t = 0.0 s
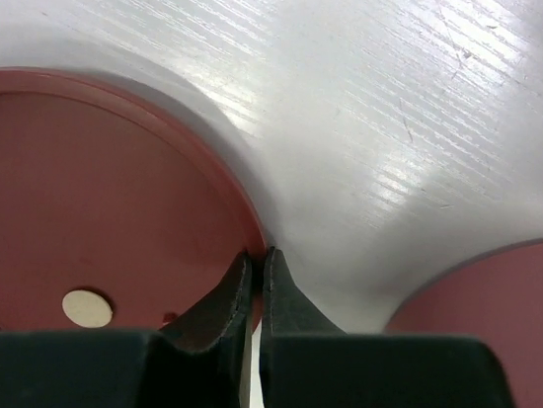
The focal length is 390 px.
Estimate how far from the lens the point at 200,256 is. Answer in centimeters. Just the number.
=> 14.8
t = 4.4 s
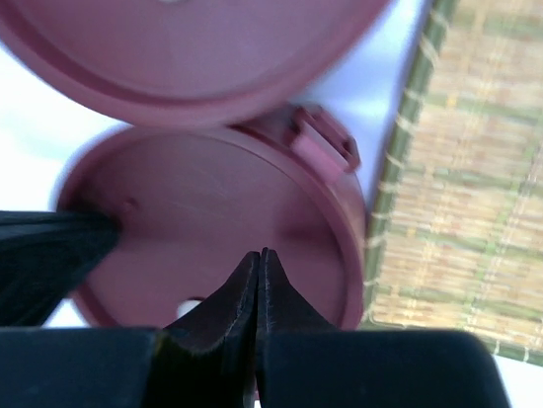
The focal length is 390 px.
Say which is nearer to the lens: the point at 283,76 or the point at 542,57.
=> point at 283,76
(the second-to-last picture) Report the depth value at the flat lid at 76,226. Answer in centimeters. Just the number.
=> 14.7
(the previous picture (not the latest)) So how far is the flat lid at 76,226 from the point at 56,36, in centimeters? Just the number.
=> 6.6
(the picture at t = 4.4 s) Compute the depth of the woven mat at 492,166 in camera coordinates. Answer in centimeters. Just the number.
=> 18.6
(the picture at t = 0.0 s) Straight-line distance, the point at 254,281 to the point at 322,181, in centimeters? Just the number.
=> 4.5
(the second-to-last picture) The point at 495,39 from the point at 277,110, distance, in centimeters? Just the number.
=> 6.4
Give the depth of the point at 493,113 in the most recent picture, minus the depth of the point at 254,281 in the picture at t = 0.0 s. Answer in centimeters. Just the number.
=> 6.8
